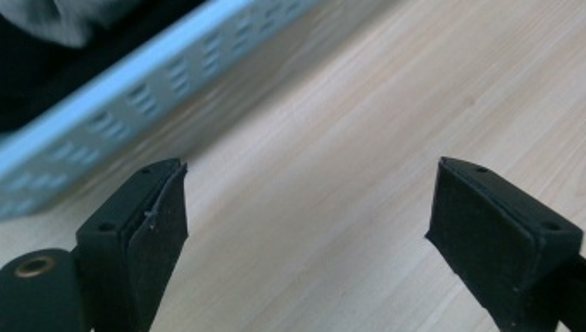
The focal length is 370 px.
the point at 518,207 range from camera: 7.6 cm
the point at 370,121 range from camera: 19.4 cm
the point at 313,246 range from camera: 18.4 cm
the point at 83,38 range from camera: 14.2 cm
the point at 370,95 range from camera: 19.5 cm
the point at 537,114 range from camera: 21.7 cm
